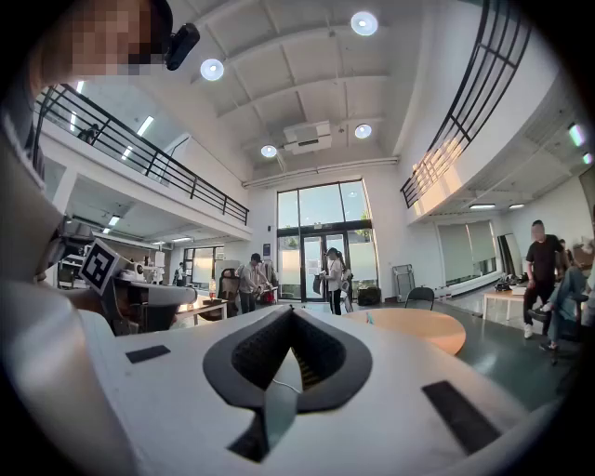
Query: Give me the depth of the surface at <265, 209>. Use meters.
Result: About 5.39 m.
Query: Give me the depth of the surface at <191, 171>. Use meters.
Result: About 3.03 m.
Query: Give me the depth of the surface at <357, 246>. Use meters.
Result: About 4.40 m.
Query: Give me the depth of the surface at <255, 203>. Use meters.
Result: About 5.60 m.
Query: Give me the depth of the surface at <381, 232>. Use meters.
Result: About 4.00 m.
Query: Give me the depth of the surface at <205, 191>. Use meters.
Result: About 3.70 m.
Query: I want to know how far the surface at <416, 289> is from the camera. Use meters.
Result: Close to 1.62 m.
